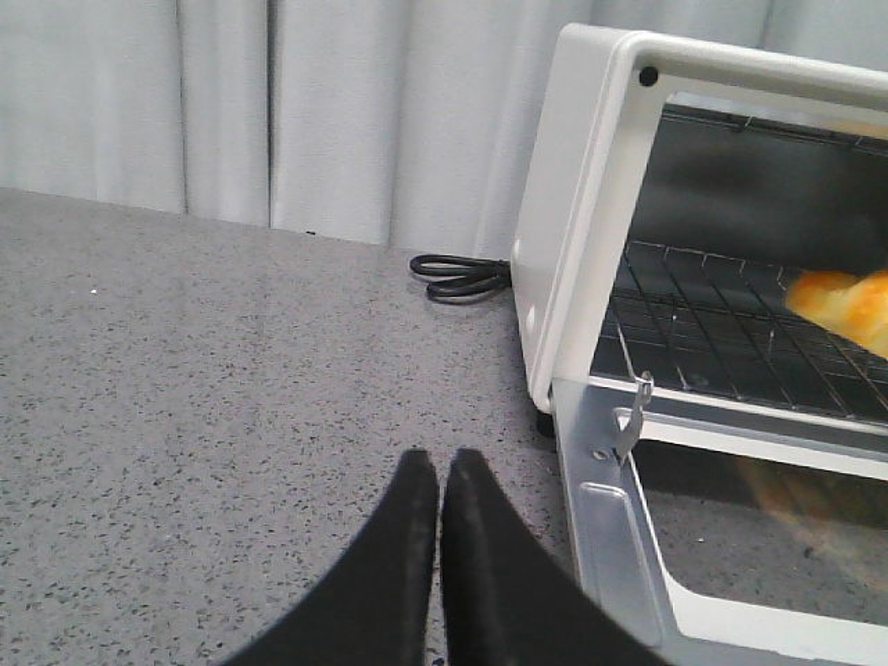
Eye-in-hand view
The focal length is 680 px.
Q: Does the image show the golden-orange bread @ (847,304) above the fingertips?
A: Yes.
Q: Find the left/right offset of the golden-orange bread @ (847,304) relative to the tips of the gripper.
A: Right: 20 cm.
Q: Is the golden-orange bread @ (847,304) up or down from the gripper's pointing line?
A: Down.
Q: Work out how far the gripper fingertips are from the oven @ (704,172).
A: Approx. 44 cm.
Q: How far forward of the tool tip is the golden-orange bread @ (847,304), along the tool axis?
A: Approx. 22 cm.
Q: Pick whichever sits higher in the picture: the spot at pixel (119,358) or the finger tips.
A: The spot at pixel (119,358).
